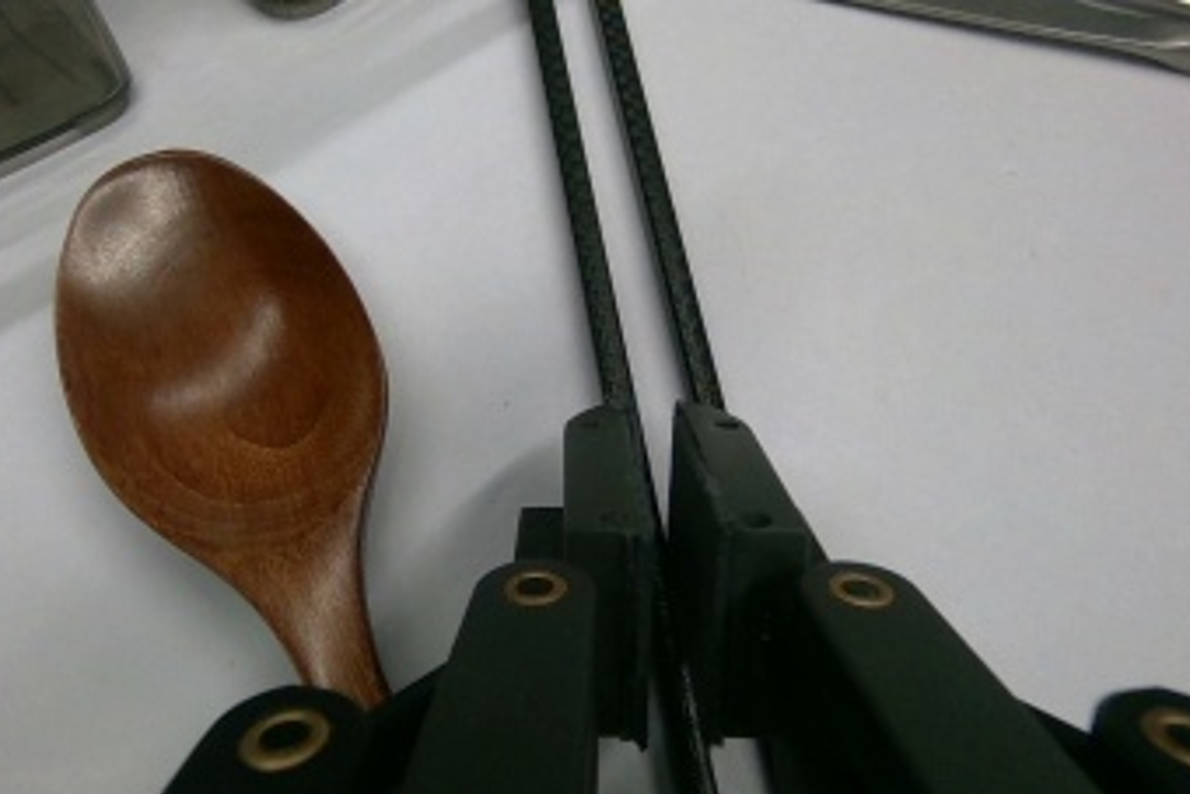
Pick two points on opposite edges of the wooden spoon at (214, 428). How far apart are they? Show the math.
Real size ≈ 4.0 cm
Opposite edges: (78, 428), (383, 428)
Size in the image = 383 - 78 = 305 px
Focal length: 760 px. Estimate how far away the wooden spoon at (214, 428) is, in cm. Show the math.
Depth = focal length · real size / size in the image = 760 · 4.0 / 305 = 10.0 cm
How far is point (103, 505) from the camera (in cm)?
11.1
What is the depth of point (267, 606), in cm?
9.8
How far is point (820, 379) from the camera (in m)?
0.131
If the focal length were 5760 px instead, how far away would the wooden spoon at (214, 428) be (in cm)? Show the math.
Depth = focal length · real size / size in the image = 5760 · 4.0 / 305 = 75.5 cm
